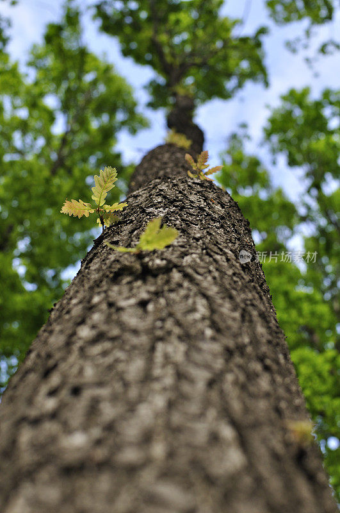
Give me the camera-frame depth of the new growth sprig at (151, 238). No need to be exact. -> Approximately 32 cm
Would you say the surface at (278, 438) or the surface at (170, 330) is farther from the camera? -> The surface at (170, 330)
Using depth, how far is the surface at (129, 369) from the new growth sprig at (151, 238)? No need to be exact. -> Approximately 13 cm
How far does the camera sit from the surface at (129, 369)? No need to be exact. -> Approximately 24 cm
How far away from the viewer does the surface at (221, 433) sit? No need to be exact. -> Approximately 21 cm
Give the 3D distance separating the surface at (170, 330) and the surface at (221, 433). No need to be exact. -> Approximately 9 cm
